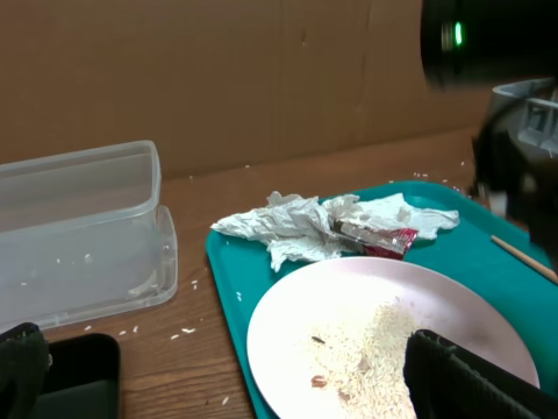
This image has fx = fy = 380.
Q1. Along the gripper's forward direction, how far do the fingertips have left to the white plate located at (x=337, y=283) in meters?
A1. around 0.198 meters

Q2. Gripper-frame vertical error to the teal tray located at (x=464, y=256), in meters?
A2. down 0.127 meters

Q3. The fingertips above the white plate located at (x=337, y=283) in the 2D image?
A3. no

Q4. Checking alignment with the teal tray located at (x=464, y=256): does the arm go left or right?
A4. right

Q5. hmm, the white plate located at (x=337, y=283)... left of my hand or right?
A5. right

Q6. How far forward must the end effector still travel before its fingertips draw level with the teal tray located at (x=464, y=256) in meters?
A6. around 0.237 meters

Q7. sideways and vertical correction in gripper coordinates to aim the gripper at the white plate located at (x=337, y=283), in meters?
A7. right 0.097 meters, then down 0.130 meters

